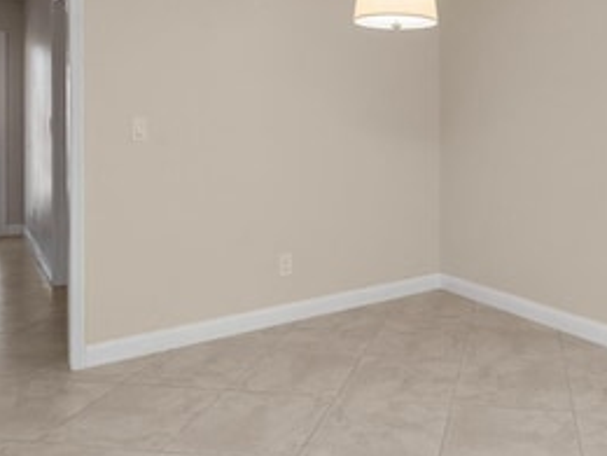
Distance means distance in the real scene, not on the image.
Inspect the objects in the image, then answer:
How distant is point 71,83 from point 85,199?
1.90ft

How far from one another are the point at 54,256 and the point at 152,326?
195 cm

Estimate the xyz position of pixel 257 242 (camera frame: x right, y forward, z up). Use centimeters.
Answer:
(-23, 397, -6)

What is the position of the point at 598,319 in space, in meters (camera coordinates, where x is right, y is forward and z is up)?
(1.60, 3.36, -0.50)

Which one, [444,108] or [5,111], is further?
[5,111]

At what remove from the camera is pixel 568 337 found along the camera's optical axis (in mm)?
3494

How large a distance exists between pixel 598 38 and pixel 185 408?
8.75 feet

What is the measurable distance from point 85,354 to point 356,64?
2.19m

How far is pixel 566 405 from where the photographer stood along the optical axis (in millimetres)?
2712

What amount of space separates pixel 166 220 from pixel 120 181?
0.32 meters

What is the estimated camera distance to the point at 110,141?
3.50 m

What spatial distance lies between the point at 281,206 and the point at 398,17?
5.63 feet

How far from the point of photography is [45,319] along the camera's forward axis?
4.53 meters

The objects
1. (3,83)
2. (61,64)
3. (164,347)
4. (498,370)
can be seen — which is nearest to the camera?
(498,370)

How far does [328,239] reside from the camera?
419 cm

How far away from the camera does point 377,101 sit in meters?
4.20

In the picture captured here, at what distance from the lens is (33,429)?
296 centimetres

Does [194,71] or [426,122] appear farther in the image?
[426,122]

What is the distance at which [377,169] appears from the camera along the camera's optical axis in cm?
428

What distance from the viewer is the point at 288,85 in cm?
391

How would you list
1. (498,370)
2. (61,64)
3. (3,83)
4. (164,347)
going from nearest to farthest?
1. (498,370)
2. (164,347)
3. (61,64)
4. (3,83)

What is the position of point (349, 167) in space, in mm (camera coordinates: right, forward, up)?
(312, 4183, 404)

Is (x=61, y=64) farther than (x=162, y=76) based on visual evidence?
Yes
